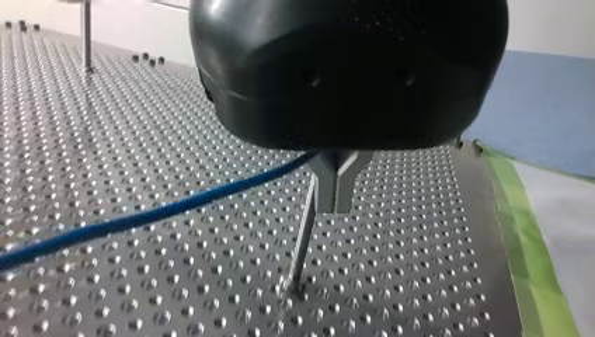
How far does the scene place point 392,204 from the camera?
1.374 ft

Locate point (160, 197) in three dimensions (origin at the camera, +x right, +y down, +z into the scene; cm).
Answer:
(-11.4, 1.2, 34.3)

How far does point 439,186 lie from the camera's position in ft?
1.580

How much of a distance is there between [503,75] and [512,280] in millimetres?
717

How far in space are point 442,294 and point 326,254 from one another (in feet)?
0.287

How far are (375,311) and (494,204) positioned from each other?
259 mm

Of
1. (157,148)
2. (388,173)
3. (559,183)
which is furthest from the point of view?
(559,183)

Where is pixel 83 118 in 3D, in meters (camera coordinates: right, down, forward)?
(-0.230, -0.066, 0.450)

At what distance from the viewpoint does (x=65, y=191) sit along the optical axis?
0.322 m

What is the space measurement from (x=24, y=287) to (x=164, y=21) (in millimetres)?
1090

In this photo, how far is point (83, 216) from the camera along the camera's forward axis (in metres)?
0.300

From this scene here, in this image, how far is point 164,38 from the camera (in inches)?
47.14

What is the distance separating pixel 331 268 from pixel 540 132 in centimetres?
60.9

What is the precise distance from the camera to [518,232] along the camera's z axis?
0.417 meters

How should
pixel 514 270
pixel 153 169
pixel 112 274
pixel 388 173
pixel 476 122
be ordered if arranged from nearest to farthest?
pixel 112 274 < pixel 514 270 < pixel 153 169 < pixel 388 173 < pixel 476 122

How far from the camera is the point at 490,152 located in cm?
64.0

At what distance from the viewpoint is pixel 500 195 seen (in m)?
0.492

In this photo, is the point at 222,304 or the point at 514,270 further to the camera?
the point at 514,270

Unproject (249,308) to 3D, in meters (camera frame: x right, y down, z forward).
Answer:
(-0.032, 0.075, 0.254)

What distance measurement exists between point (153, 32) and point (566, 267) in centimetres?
115.5

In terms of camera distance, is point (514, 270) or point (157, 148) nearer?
point (514, 270)

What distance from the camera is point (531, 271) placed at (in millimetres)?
355

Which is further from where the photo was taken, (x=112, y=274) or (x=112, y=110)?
(x=112, y=110)
